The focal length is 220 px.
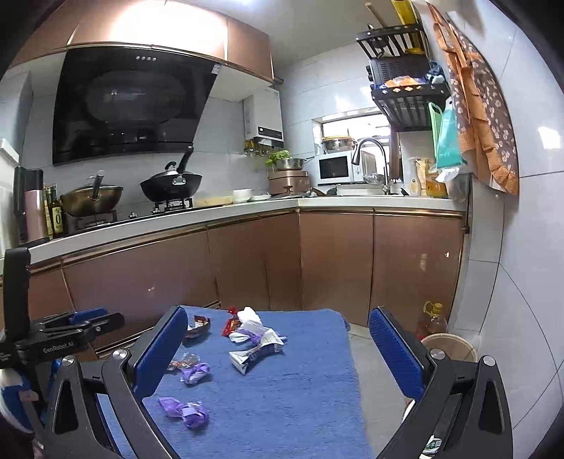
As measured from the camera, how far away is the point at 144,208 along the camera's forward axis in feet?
3.516

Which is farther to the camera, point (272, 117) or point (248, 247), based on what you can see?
point (272, 117)

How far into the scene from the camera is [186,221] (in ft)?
2.377

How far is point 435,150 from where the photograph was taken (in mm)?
626

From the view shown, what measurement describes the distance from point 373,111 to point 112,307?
1940mm

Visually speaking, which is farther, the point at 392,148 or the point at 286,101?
the point at 286,101

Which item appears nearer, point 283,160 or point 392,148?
point 392,148

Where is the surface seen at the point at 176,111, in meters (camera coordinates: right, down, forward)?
(-0.562, -0.735, 0.922)

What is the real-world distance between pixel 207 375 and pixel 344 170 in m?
1.529

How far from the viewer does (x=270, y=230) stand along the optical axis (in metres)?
1.086

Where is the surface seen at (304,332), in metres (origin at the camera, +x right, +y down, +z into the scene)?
(0.069, 0.235, 0.560)

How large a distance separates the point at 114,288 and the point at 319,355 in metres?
0.641

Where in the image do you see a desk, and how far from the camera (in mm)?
[317,388], 360 mm

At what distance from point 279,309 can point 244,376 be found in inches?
31.40

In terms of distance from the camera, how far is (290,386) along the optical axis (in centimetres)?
37.5

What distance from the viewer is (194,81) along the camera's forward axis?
2.753 feet

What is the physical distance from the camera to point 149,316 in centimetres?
64.4

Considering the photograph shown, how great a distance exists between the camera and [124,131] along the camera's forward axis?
0.796 meters
